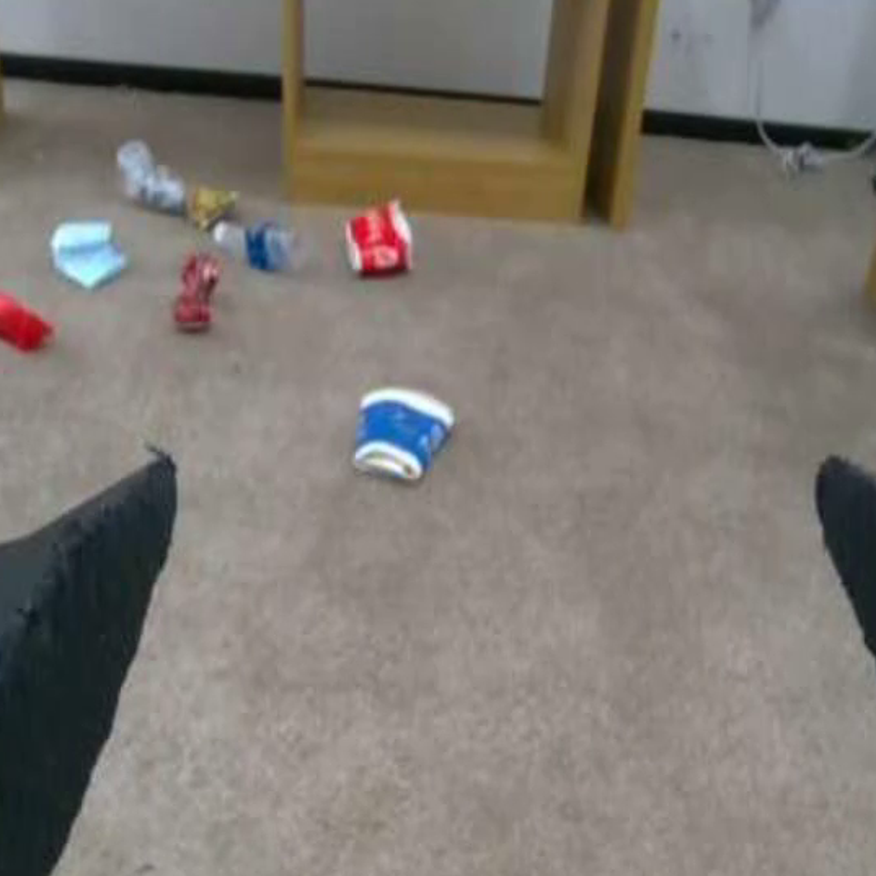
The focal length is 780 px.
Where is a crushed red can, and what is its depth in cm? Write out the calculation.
Pixel: (382, 232)
Endpoints: (347, 247), (411, 234)
Span in the image = √((411 - 347)² + (247 - 234)²) = 65 px
Real span ≈ 10.7 cm
Depth = focal length · real span / span in the image = 780 · 10.7 / 65 = 128.4 cm
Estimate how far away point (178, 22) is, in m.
1.93
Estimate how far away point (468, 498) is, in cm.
88.8
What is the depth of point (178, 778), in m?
0.60
